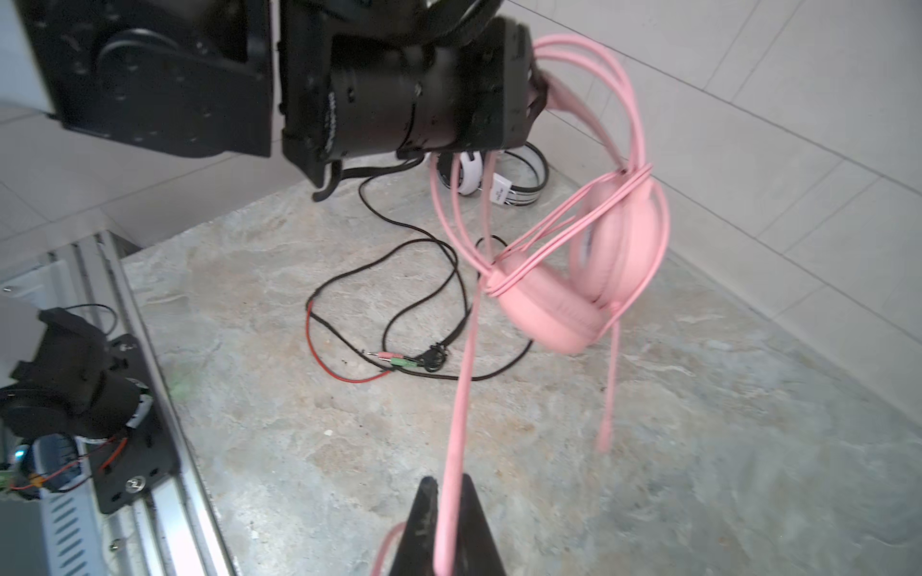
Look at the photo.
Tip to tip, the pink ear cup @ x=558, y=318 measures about 72mm.
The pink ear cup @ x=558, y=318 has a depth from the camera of 247mm.
